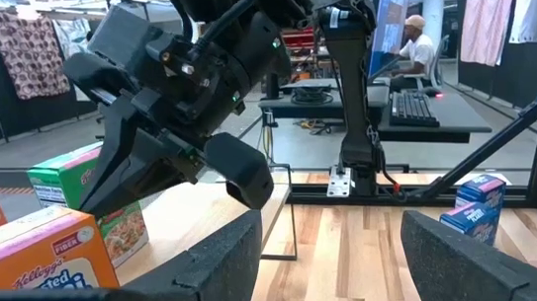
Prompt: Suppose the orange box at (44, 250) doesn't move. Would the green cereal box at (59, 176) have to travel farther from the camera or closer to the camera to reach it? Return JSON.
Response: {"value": "closer"}

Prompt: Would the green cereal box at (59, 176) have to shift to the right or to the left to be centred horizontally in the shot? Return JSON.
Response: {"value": "right"}

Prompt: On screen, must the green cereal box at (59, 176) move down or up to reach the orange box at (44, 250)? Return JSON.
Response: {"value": "down"}

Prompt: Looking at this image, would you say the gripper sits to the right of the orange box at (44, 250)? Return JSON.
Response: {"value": true}

